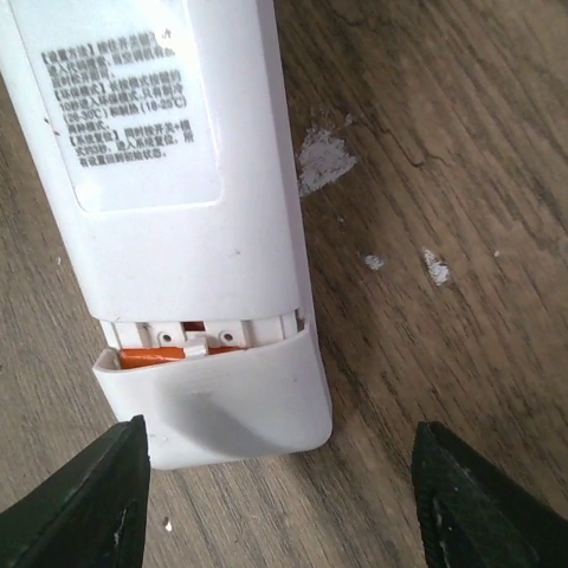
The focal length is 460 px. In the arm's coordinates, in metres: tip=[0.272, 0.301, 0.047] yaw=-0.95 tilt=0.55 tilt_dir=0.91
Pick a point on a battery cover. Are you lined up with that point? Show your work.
Battery cover: pixel (224, 404)
Going straight down, the gripper lands at: (311, 430)
Offset right in the image ≈ -0.020 m
Offset up in the image ≈ 0.007 m
Image right, in the arm's axes = (cos(yaw), sin(yaw)) = (cos(-0.95), sin(-0.95)) = (0.582, -0.813)
Image up, in the arm's axes = (-sin(yaw), cos(yaw)) = (0.813, 0.582)
Move = offset right · image right + offset up · image up = -0.020 · (0.582, -0.813) + 0.007 · (0.813, 0.582) = (-0.006, 0.020) m
Target = tip + move = (0.272, 0.301) + (-0.006, 0.020) = (0.266, 0.321) m
Distance to move = √((-0.006)² + 0.020²) = 0.021 m
Lined up (within 0.02 m)? 0.021 ≥ 0.02, so no
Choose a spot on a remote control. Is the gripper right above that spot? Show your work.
Remote control: pixel (165, 178)
Going straight down, the gripper lands at: (311, 430)
Offset right in the image ≈ -0.023 m
Offset up in the image ≈ 0.053 m
Image right, in the arm's axes = (cos(yaw), sin(yaw)) = (cos(-0.95), sin(-0.95)) = (0.582, -0.813)
Image up, in the arm's axes = (-sin(yaw), cos(yaw)) = (0.813, 0.582)
Move = offset right · image right + offset up · image up = -0.023 · (0.582, -0.813) + 0.053 · (0.813, 0.582) = (0.030, 0.050) m
Target = tip + move = (0.272, 0.301) + (0.030, 0.050) = (0.302, 0.351) m
Distance to move = √(0.030² + 0.050²) = 0.058 m
Lined up (within 0.02 m)? 0.058 ≥ 0.02, so no
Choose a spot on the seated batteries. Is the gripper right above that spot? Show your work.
Seated batteries: pixel (153, 353)
Going straight down, the gripper lands at: (311, 430)
Offset right in the image ≈ -0.036 m
Offset up in the image ≈ 0.018 m
Image right, in the arm's axes = (cos(yaw), sin(yaw)) = (cos(-0.95), sin(-0.95)) = (0.582, -0.813)
Image up, in the arm's axes = (-sin(yaw), cos(yaw)) = (0.813, 0.582)
Move = offset right · image right + offset up · image up = -0.036 · (0.582, -0.813) + 0.018 · (0.813, 0.582) = (-0.006, 0.040) m
Target = tip + move = (0.272, 0.301) + (-0.006, 0.040) = (0.266, 0.341) m
Distance to move = √((-0.006)² + 0.040²) = 0.040 m
Lined up (within 0.02 m)? 0.040 ≥ 0.02, so no
